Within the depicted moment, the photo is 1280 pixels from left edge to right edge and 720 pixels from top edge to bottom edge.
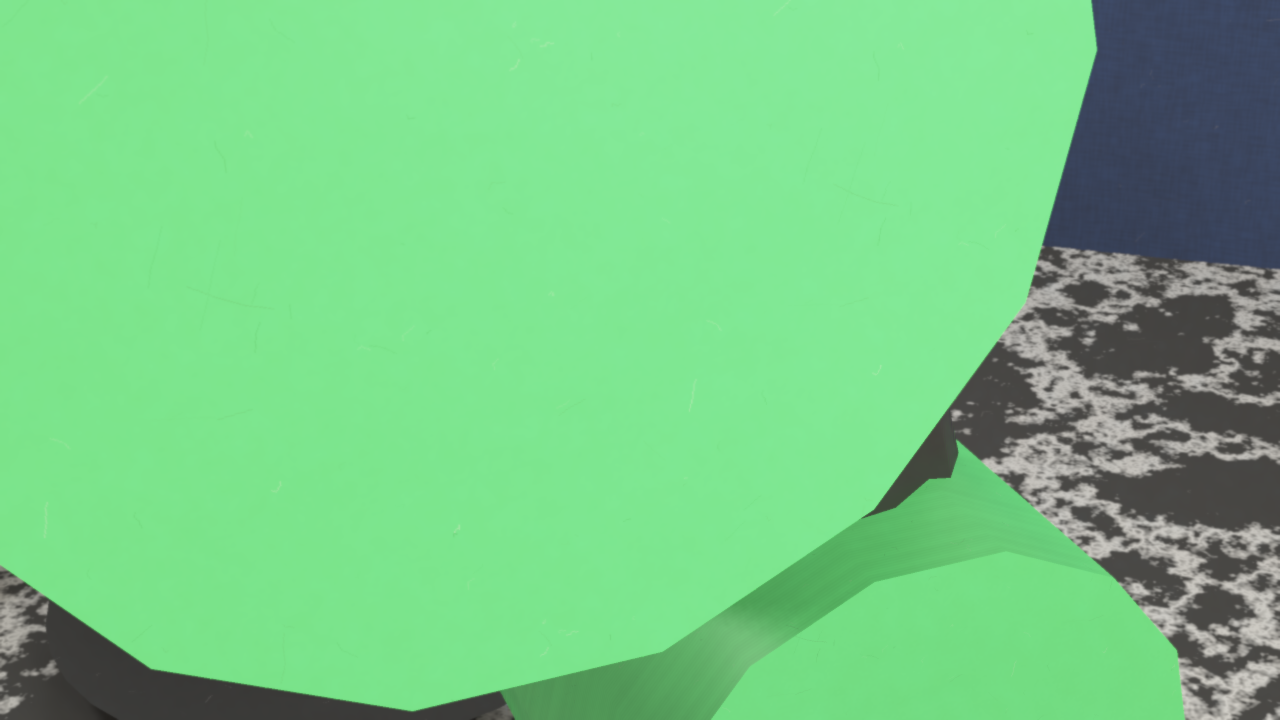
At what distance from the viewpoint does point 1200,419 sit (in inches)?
30.70

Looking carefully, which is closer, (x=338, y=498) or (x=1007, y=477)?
(x=338, y=498)

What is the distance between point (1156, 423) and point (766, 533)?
642 mm

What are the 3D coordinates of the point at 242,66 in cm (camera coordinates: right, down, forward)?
(-2.8, -2.1, 13.4)

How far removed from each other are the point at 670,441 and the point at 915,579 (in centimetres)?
14.0

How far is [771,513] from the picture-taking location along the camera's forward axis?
167 mm

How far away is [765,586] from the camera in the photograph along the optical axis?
11.77 inches

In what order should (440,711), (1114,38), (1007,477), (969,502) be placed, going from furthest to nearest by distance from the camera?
(1114,38), (1007,477), (440,711), (969,502)

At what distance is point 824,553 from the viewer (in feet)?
0.98

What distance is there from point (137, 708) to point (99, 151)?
0.50m

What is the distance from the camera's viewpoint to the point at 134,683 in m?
0.61

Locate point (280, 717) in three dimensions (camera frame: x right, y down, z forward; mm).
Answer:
(-114, 113, 597)

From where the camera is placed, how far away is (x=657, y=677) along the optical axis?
11.92 inches

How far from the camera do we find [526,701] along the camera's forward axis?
1.134 feet

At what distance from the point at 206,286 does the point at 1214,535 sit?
614mm

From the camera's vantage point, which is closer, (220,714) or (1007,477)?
(220,714)

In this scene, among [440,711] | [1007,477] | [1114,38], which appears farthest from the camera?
[1114,38]

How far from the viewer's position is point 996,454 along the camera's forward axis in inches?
29.86

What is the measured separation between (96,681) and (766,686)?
0.38 m

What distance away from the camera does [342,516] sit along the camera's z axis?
15.2cm

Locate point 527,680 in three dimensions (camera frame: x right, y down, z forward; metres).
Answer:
(-0.010, 0.028, 0.165)

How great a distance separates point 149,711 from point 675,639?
46.4 cm

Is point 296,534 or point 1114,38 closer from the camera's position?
point 296,534
